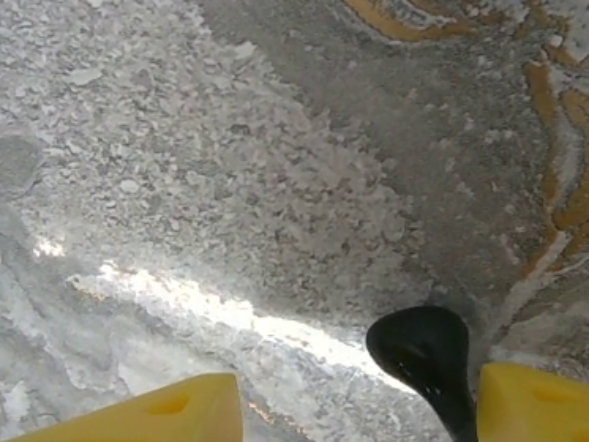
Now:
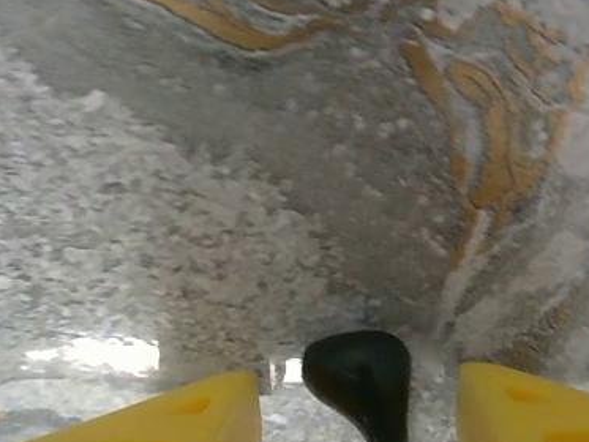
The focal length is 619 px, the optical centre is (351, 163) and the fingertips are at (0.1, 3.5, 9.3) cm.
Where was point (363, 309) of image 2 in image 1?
[429, 293]
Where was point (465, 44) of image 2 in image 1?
[584, 76]
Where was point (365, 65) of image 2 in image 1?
[487, 74]
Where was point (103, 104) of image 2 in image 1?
[251, 56]
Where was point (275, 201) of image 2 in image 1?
[376, 175]
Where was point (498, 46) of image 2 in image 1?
out of view
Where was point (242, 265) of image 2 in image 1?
[333, 225]
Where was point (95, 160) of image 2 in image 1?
[233, 101]
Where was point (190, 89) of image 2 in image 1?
[328, 59]
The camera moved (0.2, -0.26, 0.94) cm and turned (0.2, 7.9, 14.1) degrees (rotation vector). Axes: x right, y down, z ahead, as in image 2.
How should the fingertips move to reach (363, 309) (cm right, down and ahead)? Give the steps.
Same point in image 1: (429, 293)
Lens distortion: small
With the camera's turn undone = (429, 293) rotated by (-0.2, -7.9, -14.1) degrees = (373, 281)
Shift in y = 281 − 309 = -28 px
Pixels from centre = 281 − 163 = 118 px
Depth = (focal length × move down − pixels from centre × move ahead) / shift = (619 × (-0.26) − 118 × 0.94) / (-28) = (-160.94 − 110.92) / (-28) = -271.86 / (-28) = 9.7 cm
Right of the camera = (x − centre x) × depth / focal length = (363 − 351) × 9.7 / 619 = 0.2 cm
Down from the camera = (y − centre y) × depth / focal length = (309 − 163) × 9.7 / 619 = 2.3 cm
Offset = (right, down, depth) − fingertips = (0.2, 2.3, 9.7) − (0.1, 3.5, 9.3) = (0.1, -1.2, 0.4) cm
Is that point where the fingertips would close? maybe
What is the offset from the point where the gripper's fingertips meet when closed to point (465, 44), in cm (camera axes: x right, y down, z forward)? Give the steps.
Same point in image 1: (584, 76)
Lens distortion: small
With the camera's turn undone = (584, 76) rotated by (-0.2, -7.9, -14.1) degrees = (465, 40)
Shift in y = 40 − 44 = -4 px, too small to triangulate
Depth by eye ≈ 8.6 cm
Right of the camera = (x − centre x) × depth / focal length = (465 − 351) × 8.6 / 619 = 1.6 cm
Down from the camera = (y − centre y) × depth / focal length = (44 − 163) × 8.6 / 619 = -1.7 cm
Offset = (right, down, depth) − fingertips = (1.6, -1.7, 8.6) − (0.1, 3.5, 9.3) = (1.5, -5.2, -0.7) cm
Is that point where the fingertips would close? no
